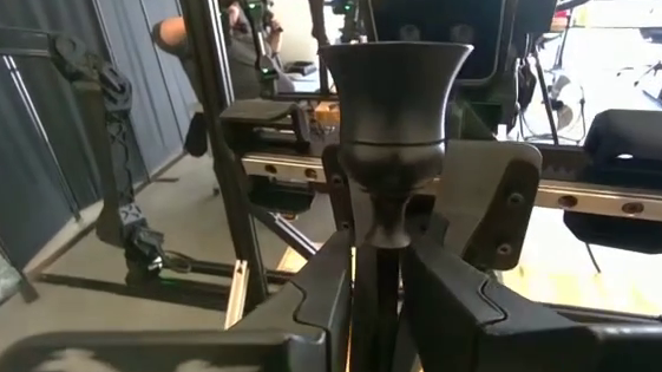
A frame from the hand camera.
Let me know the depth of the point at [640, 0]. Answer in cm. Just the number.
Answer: 365
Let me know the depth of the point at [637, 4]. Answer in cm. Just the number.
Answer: 366
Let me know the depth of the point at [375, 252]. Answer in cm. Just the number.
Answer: 10
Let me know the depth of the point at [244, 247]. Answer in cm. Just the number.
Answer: 65
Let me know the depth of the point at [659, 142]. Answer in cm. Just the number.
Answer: 11
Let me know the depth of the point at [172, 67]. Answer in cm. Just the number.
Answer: 314
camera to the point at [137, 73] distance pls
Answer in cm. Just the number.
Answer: 274
